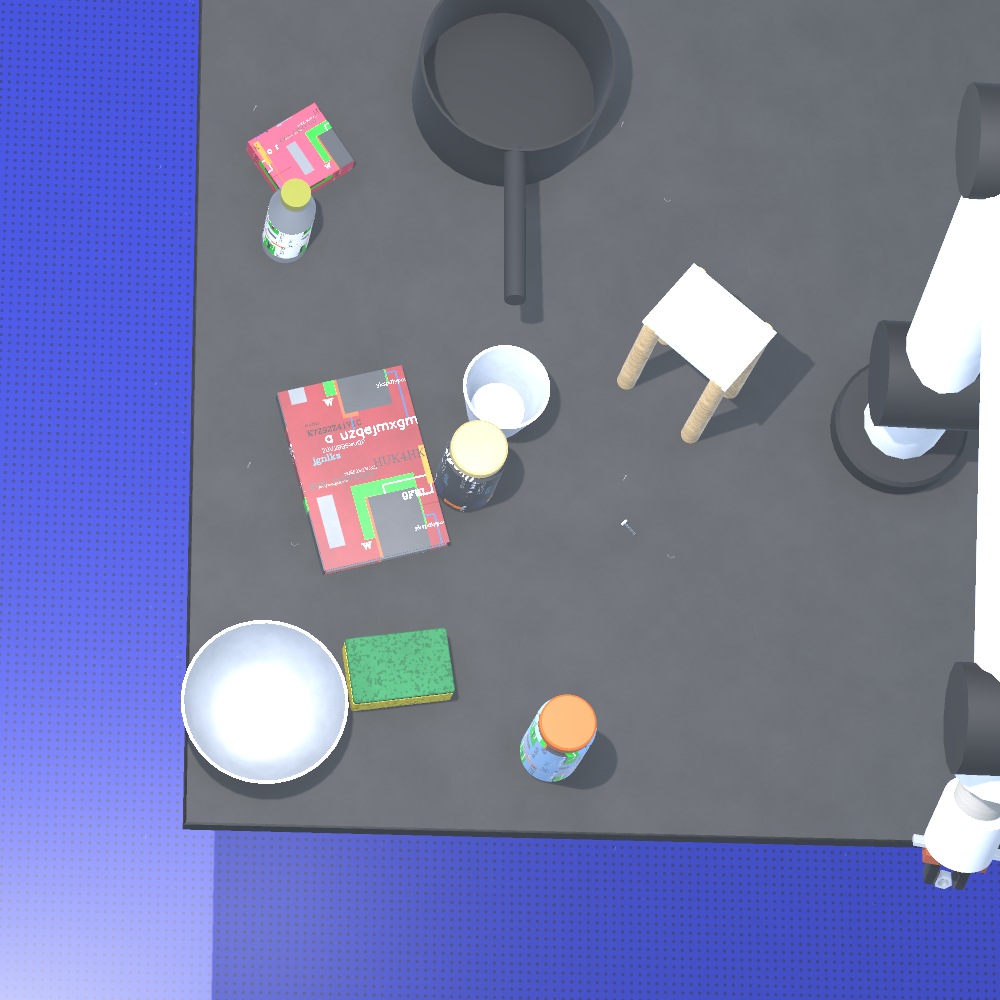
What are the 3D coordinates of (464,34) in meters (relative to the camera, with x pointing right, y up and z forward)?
(-0.037, 0.485, 4.662)

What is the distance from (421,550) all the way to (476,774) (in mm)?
236

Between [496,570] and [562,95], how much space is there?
1.697 ft

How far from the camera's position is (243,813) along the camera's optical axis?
14.481 feet

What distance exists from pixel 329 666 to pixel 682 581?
0.381m

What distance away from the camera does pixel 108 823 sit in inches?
208.84

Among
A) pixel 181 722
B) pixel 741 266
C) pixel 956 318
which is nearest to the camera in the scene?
pixel 956 318

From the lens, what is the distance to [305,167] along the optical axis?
457.5cm

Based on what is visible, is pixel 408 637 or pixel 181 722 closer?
pixel 408 637

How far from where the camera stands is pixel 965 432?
4.579 meters

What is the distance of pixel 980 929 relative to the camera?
5.400 metres

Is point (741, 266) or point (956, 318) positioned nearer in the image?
point (956, 318)

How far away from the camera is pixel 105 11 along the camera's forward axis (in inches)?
219.72

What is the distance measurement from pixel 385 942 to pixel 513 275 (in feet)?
3.762

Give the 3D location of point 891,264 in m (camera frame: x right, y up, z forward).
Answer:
(0.407, 0.245, 4.655)

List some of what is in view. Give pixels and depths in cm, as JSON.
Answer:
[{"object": "book", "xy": [362, 470], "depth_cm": 450.5}, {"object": "jar", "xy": [558, 738], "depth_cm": 433.0}]

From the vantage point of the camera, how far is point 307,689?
4444 mm

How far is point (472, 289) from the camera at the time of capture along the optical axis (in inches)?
180.75
